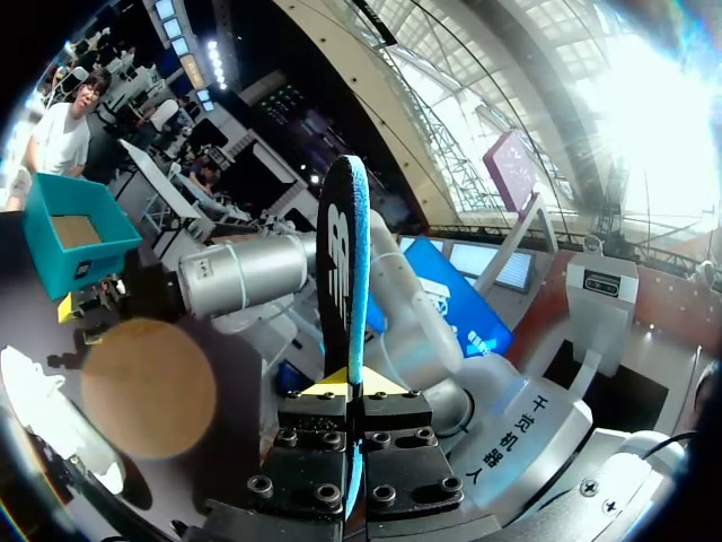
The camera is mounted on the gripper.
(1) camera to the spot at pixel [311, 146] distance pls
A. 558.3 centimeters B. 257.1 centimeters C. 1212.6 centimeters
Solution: A
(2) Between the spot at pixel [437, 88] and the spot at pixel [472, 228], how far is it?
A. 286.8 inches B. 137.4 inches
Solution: B
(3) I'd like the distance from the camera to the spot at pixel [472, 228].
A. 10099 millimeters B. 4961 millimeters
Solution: B
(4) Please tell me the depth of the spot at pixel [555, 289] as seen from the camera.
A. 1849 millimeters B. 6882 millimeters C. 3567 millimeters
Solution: A
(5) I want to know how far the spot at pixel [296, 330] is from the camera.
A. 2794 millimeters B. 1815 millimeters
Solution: B
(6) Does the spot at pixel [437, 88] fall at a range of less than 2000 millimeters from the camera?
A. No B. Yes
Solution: A
